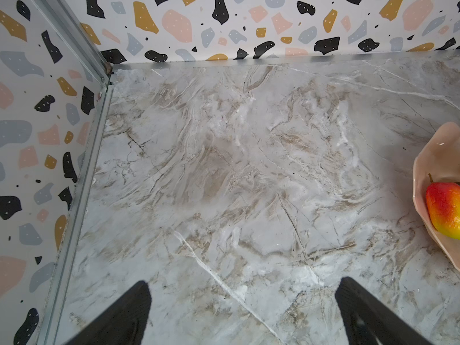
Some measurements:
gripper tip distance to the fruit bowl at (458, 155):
40.7 centimeters
